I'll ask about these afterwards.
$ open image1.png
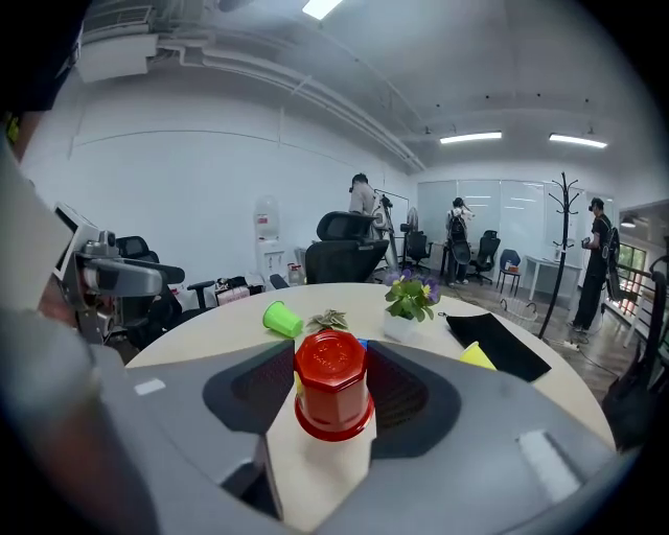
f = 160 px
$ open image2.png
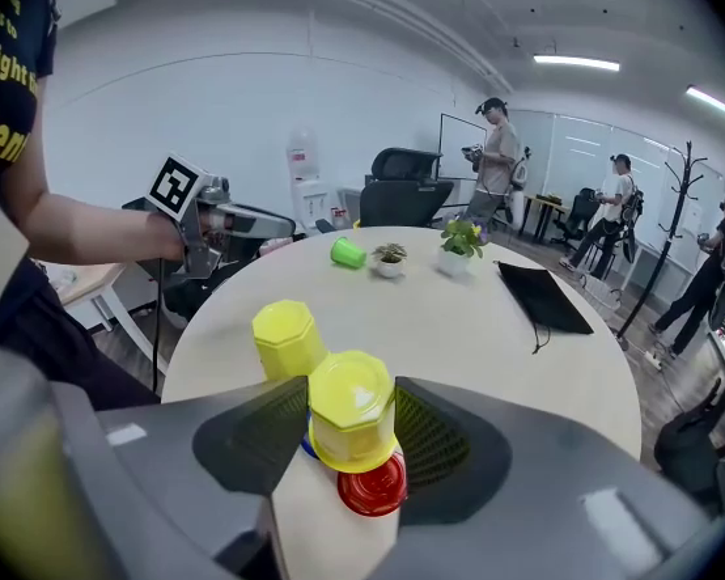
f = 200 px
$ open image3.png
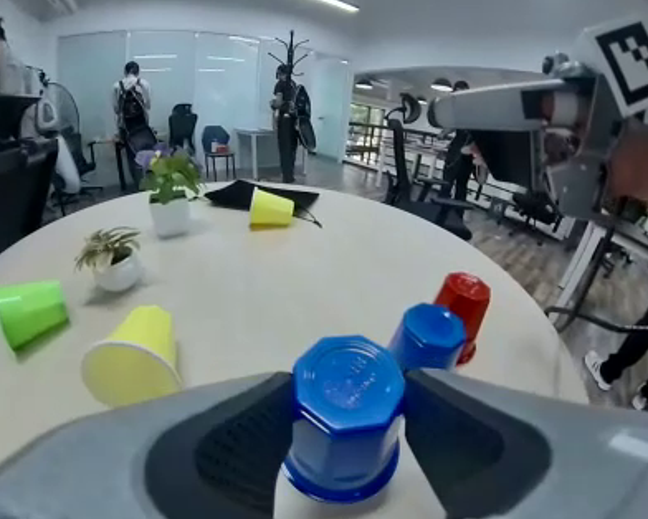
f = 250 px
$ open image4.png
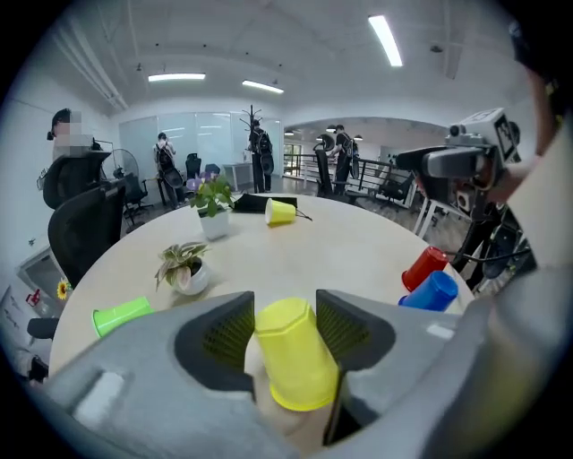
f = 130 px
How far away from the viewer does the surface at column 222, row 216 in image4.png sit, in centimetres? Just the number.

30

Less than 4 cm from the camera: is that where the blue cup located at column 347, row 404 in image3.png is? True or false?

false

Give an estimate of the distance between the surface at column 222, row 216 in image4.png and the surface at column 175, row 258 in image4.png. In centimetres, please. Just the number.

16

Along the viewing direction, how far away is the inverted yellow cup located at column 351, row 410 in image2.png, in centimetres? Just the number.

10

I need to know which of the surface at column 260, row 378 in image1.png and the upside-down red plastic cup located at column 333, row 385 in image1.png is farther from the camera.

upside-down red plastic cup located at column 333, row 385 in image1.png

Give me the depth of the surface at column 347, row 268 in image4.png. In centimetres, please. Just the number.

24

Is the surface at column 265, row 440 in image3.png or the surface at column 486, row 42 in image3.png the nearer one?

surface at column 265, row 440 in image3.png

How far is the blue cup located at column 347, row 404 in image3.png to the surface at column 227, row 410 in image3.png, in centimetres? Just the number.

5

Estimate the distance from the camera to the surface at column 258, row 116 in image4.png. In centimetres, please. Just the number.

382

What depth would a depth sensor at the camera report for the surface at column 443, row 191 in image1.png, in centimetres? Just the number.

335

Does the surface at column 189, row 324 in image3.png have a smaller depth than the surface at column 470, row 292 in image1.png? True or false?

true

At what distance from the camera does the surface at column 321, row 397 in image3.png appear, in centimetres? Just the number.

9

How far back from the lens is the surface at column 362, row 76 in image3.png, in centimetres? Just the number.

450

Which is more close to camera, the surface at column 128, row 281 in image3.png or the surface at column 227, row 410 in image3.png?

surface at column 227, row 410 in image3.png

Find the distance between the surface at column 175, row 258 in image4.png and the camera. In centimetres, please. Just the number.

16

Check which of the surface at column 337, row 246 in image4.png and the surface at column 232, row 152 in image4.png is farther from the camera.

surface at column 232, row 152 in image4.png

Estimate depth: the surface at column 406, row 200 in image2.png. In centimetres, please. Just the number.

80

